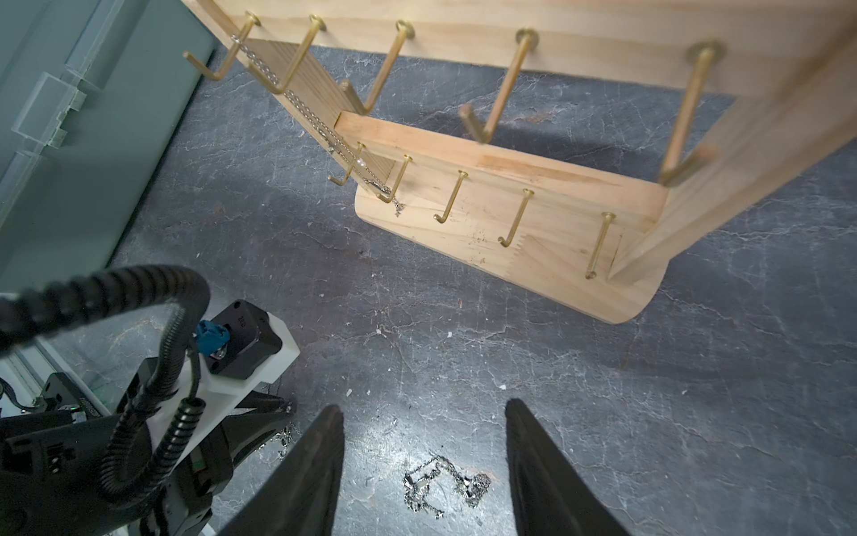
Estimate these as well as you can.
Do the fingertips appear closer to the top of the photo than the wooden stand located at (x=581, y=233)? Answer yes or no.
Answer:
No.
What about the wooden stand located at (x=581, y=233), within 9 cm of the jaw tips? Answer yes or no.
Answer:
No.
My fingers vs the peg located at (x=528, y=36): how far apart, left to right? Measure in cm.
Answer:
2.9 cm right.
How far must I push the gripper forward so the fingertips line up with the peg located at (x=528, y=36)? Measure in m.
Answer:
Around 0.040 m forward.
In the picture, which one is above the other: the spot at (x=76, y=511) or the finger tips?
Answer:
In the picture, the finger tips are above the spot at (x=76, y=511).
